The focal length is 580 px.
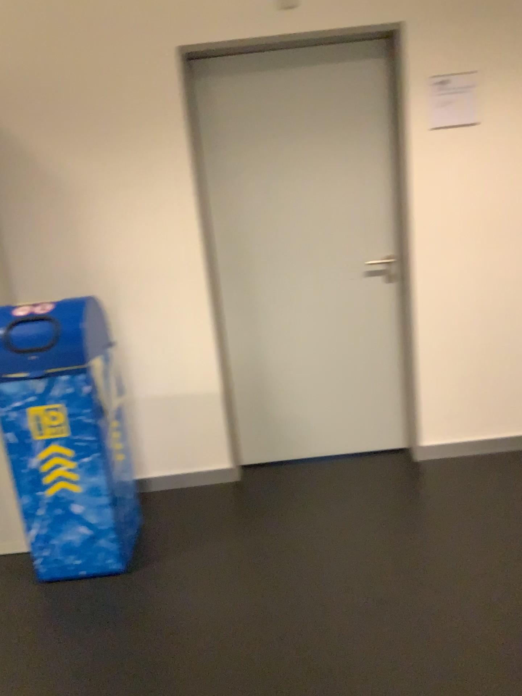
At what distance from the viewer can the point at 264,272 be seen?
2.83 metres

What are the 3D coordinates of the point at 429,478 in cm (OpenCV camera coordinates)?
(80, 65, 277)

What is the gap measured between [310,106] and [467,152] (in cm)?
73

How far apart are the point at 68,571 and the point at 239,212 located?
172cm

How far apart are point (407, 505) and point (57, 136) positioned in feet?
7.28

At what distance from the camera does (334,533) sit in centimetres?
244

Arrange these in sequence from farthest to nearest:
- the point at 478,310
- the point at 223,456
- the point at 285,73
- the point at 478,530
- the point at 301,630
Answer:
1. the point at 223,456
2. the point at 478,310
3. the point at 285,73
4. the point at 478,530
5. the point at 301,630

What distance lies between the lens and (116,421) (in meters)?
2.37

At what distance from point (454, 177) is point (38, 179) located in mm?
1839

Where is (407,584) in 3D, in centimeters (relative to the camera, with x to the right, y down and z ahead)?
(53, 87, 208)

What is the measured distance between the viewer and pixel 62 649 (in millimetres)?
1963

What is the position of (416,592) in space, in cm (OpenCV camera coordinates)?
(54, 88, 204)

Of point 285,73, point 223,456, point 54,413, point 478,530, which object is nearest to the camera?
point 54,413

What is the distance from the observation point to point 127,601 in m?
2.16

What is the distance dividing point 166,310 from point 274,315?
537 mm

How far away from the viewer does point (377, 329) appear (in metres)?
2.92

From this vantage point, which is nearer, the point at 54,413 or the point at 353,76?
the point at 54,413

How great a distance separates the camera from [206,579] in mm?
2225

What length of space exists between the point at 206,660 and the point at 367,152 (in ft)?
7.11

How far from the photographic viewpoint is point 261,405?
302 centimetres

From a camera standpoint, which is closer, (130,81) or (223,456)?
(130,81)

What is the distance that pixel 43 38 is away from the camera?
242 cm

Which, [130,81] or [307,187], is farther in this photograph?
[307,187]
